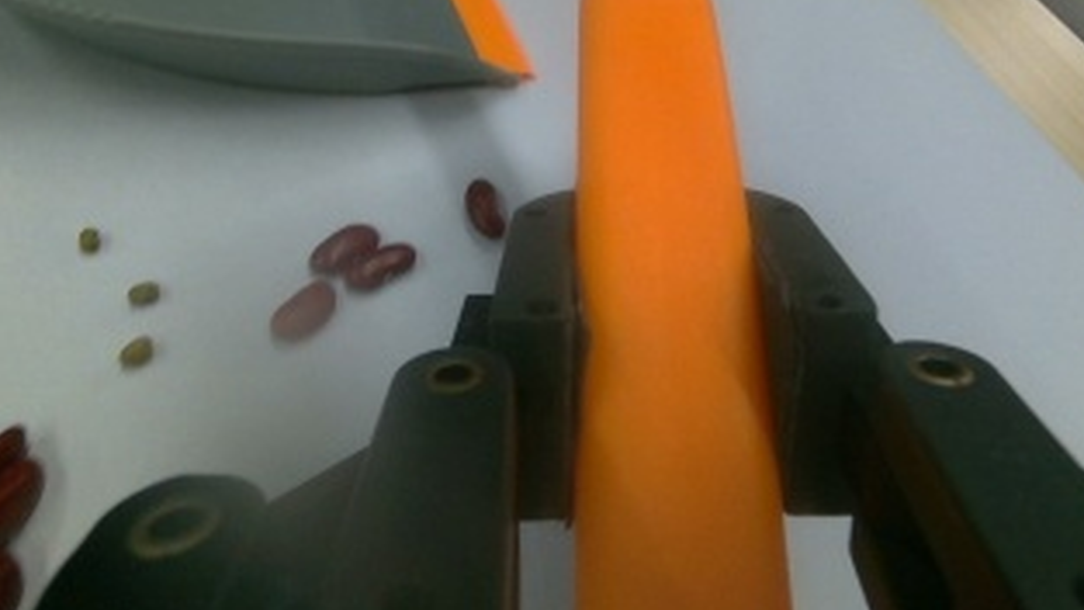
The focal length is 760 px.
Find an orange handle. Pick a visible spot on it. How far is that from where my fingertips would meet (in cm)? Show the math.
Where the fingertips would meet: pixel (647, 253), depth ≈ 11.2 cm
Orange handle: pixel (677, 507), depth ≈ 7.4 cm
Ahead = object depth - fingertip depth = 7.4 - 11.2 = -3.8 cm
Right of the fingertips ≈ 0.0 cm
Down from the fingertips ≈ 2.3 cm
Distance = √(ahead² + right² + down²) = √((-3.8)² + 0.0² + 2.3²) = 4.4 cm
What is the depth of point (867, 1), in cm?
27.2
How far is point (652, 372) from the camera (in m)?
0.080
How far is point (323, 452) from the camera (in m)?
0.142
